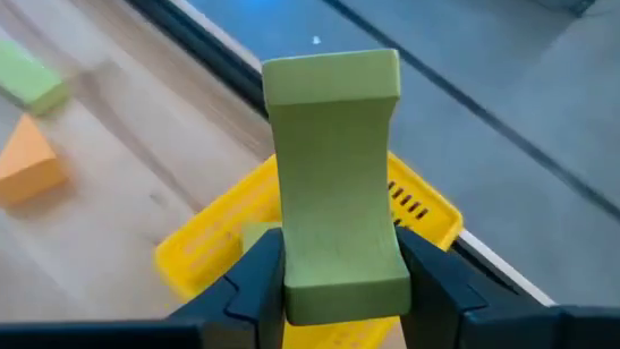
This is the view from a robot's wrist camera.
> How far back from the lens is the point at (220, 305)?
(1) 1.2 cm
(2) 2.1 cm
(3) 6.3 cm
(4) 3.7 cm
3
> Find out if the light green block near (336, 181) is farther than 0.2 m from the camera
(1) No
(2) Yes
1
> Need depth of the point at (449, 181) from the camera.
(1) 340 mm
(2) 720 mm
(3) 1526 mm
3
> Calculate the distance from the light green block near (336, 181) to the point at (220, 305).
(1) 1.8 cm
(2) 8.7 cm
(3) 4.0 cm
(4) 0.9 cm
3
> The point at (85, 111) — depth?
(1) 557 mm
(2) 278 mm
2
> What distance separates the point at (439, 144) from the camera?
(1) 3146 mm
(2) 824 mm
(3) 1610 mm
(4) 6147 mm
3
